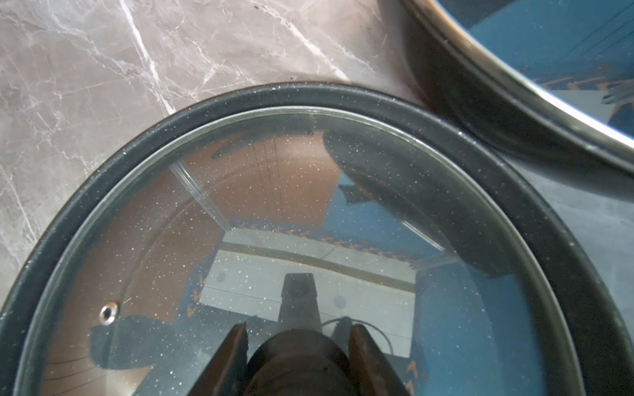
Depth of the point at (x=328, y=0) from the viewer? -> 8.5 in
Farther one, the point at (x=35, y=110) or the point at (x=569, y=366)? -> The point at (x=35, y=110)
depth check: the point at (x=220, y=62) beyond the point at (x=504, y=81)? -> Yes
the depth at the point at (x=90, y=217)? -> 4.9 in
The point at (x=505, y=246) — depth? -> 5.6 in
